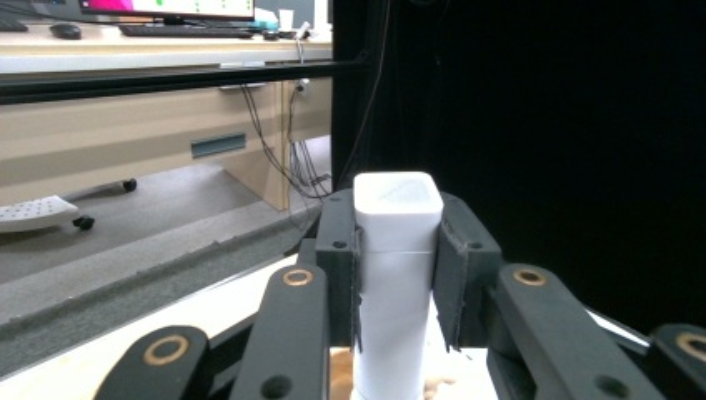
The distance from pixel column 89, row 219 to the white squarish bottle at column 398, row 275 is 1.76 m.
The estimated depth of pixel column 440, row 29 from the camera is 1.23 m.
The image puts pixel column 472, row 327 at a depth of 0.08 m.
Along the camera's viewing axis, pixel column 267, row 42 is 1.32 m out.
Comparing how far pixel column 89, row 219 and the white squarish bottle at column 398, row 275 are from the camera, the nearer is the white squarish bottle at column 398, row 275.
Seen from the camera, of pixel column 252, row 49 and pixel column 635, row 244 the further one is pixel column 252, row 49.
